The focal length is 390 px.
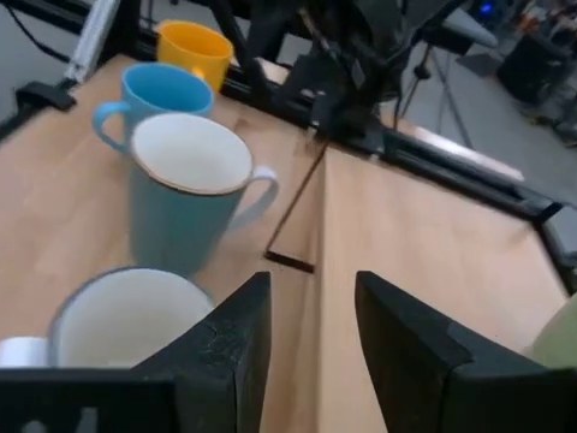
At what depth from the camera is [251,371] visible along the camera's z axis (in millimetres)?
73

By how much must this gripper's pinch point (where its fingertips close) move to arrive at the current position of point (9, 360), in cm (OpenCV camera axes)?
(-13.7, 4.7, 6.7)

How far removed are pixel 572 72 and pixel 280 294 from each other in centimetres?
500.5

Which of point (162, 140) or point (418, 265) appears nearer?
point (418, 265)

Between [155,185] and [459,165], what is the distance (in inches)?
22.74

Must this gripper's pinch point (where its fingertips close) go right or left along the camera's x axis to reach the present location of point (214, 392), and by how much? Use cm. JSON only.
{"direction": "left", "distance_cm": 1.8}

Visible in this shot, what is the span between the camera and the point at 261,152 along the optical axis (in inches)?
20.81

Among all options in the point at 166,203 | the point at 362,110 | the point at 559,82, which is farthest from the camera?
the point at 559,82

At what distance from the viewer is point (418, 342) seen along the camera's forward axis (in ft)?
0.225

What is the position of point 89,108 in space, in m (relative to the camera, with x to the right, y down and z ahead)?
(-0.238, -0.128, 0.462)

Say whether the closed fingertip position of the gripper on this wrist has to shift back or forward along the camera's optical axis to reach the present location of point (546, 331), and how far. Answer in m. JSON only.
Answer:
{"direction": "forward", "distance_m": 0.097}

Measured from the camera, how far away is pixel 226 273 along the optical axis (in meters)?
0.373

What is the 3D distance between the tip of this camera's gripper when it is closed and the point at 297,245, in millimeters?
324

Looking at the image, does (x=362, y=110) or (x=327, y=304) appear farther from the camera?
(x=362, y=110)

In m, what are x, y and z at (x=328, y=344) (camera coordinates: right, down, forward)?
(0.019, 0.060, 0.184)

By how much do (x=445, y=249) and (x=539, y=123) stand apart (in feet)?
15.633

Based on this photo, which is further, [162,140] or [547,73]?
[547,73]

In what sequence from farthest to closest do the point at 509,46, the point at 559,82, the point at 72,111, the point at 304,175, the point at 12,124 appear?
1. the point at 509,46
2. the point at 559,82
3. the point at 304,175
4. the point at 72,111
5. the point at 12,124

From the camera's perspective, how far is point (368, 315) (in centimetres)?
9.4

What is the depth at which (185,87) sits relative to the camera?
411 mm

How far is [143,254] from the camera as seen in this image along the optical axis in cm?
32.9

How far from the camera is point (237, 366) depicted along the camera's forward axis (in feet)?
0.200

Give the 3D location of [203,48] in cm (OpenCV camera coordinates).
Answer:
(-11.0, -21.6, 50.3)

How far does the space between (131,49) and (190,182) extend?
40.7cm

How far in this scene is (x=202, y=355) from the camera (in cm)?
6.1

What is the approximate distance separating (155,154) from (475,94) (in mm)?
4486

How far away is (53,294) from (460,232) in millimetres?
316
